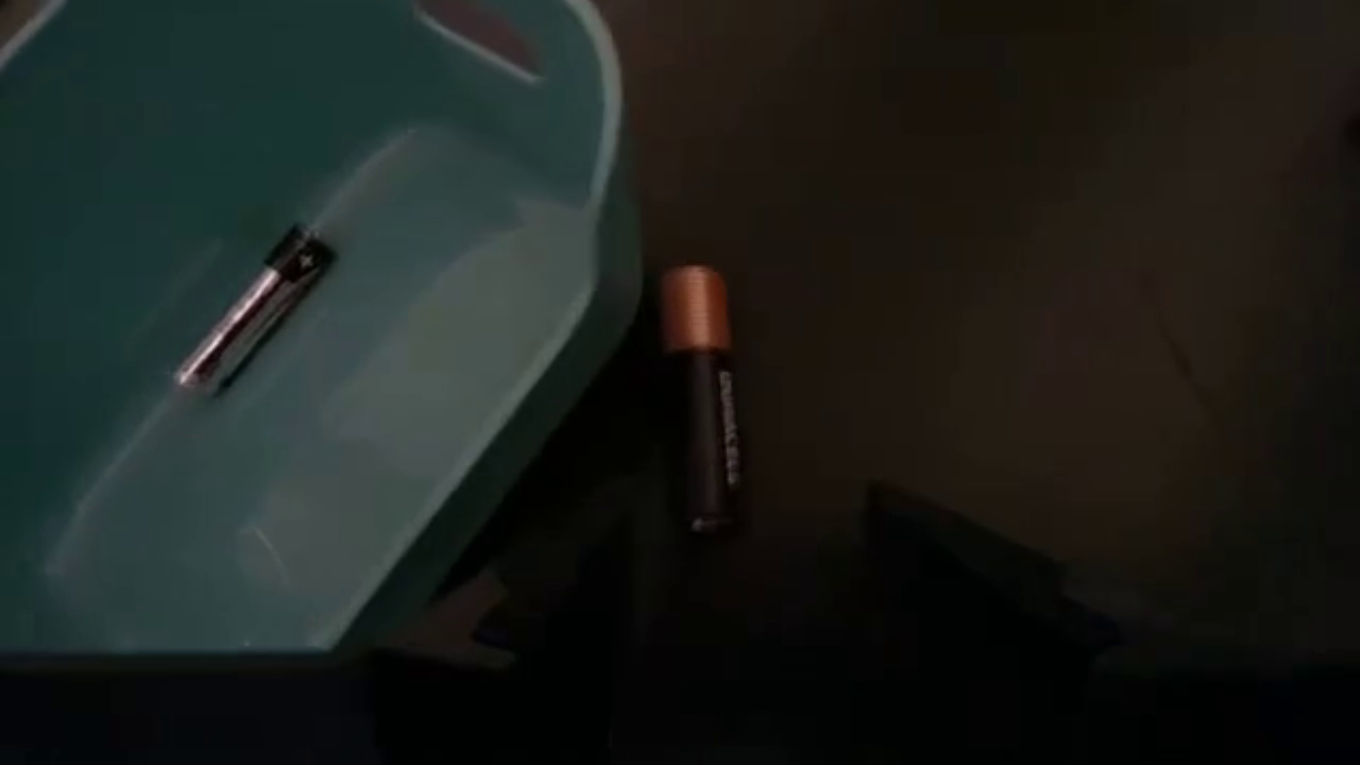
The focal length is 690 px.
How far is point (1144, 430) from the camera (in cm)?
12.2
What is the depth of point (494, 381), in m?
0.144
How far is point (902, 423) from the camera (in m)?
0.130
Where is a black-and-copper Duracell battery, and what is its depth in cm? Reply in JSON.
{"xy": [706, 438], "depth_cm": 13.1}
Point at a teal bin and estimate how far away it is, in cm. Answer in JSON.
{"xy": [247, 517], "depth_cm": 14.6}
